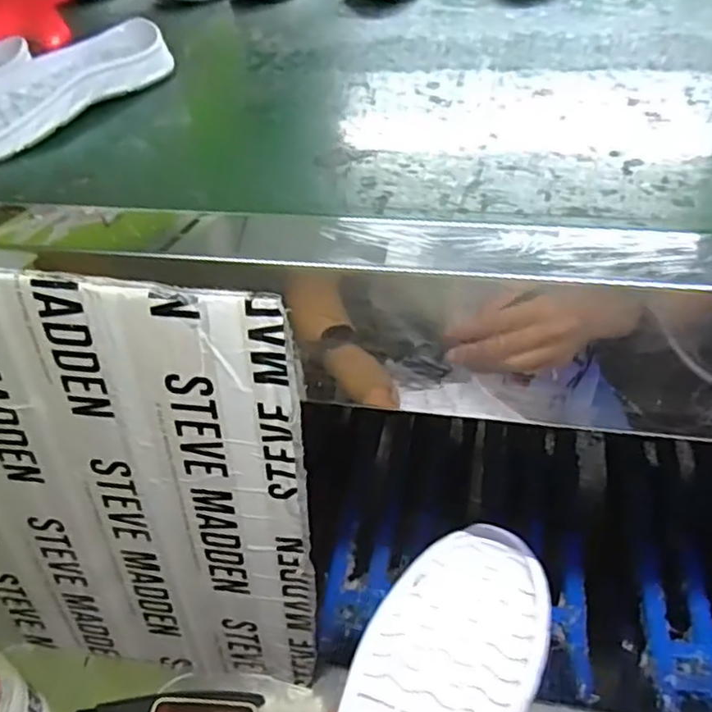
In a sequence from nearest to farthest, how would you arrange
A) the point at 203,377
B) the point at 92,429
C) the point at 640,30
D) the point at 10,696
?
the point at 203,377 < the point at 92,429 < the point at 10,696 < the point at 640,30

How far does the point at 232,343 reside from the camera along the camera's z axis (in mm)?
312

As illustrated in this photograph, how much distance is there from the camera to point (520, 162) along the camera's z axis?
1.223 ft

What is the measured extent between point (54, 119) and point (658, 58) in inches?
16.23

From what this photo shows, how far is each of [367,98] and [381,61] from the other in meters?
0.07

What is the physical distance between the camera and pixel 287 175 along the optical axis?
386 millimetres

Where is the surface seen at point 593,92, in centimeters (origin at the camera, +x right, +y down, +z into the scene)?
(15.2, -16.6, 44.1)

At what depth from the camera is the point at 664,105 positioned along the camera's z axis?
1.384ft

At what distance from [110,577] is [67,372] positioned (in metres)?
0.18

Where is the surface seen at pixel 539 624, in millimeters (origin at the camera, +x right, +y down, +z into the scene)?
(95, 141, 322)

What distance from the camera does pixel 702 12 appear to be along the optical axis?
55.6 cm

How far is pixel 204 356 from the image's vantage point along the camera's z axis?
31.8 cm

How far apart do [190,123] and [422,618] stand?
14.09 inches

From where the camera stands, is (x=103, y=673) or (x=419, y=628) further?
(x=103, y=673)

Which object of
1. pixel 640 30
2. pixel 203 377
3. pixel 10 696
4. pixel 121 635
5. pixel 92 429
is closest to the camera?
pixel 203 377

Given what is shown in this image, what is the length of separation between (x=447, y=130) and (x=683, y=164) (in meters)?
0.13

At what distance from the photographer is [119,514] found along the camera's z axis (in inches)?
15.66

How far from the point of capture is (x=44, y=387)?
350mm

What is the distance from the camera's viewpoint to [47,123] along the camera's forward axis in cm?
43.2

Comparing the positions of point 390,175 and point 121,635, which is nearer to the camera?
point 390,175

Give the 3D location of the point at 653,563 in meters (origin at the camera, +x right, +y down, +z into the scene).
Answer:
(0.277, 0.197, 0.589)

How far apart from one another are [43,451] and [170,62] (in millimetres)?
313
